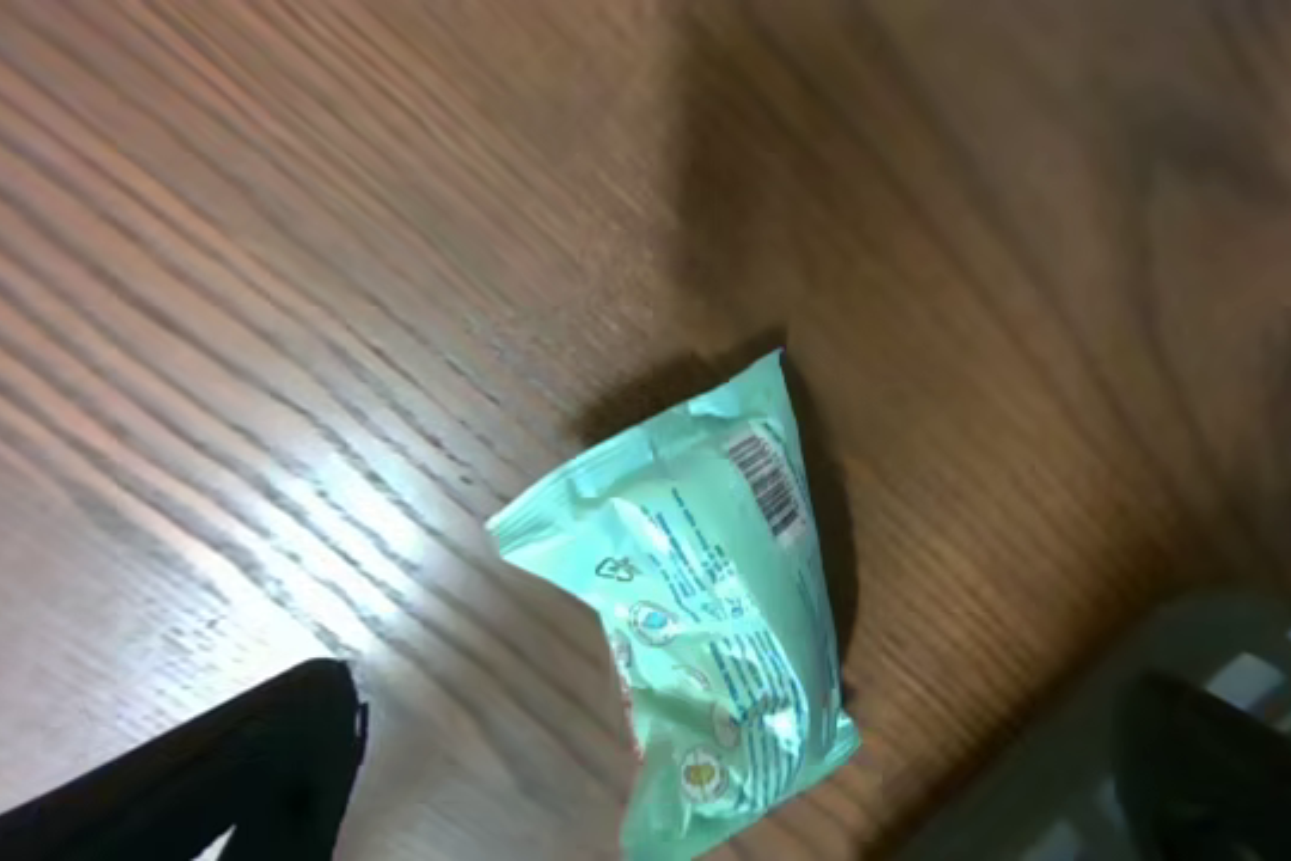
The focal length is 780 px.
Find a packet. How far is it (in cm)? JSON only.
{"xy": [663, 527], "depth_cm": 17.8}
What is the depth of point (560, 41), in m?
0.188
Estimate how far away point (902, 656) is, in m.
0.241
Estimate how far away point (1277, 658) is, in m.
0.196
